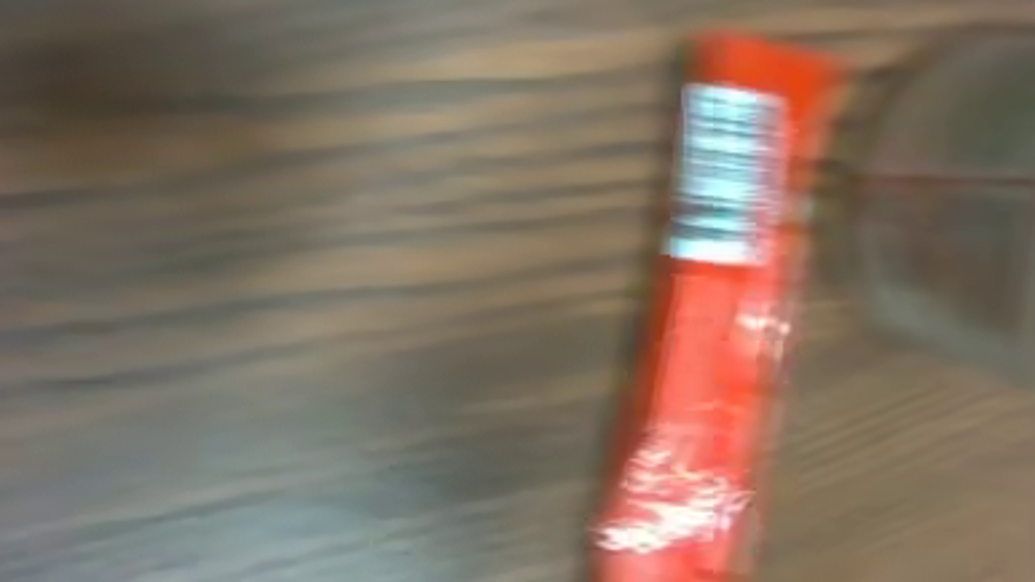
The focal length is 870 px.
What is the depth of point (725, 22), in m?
0.168
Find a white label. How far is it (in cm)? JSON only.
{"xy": [730, 127], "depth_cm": 17.1}
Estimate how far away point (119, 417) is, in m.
0.151
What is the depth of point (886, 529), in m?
0.233
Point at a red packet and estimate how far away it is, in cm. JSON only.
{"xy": [677, 527], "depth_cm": 19.1}
